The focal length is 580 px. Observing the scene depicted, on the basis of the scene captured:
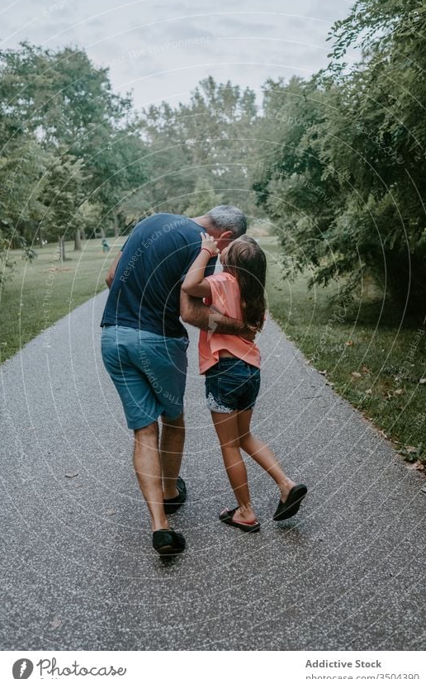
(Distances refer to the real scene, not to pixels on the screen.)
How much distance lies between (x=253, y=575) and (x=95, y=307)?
463 inches

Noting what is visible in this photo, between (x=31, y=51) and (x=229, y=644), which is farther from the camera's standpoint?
(x=31, y=51)

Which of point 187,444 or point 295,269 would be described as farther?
point 295,269

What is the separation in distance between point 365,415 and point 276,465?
2450mm

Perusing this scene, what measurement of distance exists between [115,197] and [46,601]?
27186 millimetres

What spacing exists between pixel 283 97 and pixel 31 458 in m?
9.14

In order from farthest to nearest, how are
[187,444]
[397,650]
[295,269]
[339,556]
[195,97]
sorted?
[295,269] > [195,97] > [187,444] > [339,556] > [397,650]

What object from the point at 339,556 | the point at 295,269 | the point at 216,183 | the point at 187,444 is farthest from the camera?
the point at 295,269

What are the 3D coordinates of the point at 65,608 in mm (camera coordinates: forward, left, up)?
(2864, 730, -1331)

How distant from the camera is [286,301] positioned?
575 inches

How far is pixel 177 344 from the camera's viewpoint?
135 inches

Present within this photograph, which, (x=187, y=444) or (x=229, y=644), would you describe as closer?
(x=229, y=644)

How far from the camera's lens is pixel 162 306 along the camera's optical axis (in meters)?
3.28

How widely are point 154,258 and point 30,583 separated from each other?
6.13 ft

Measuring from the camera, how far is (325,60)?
23.0ft

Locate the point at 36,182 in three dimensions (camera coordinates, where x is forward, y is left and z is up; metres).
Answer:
(15.54, 4.73, 4.22)

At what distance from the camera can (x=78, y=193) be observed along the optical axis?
2662cm

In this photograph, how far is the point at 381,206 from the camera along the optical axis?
8.62 meters

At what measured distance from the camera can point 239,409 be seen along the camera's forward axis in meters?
3.45

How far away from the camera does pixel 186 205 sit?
8.73 meters

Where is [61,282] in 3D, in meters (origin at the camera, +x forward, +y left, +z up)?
(21.55, 5.64, 2.11)

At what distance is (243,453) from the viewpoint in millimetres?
4911

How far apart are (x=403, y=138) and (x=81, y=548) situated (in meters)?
5.07
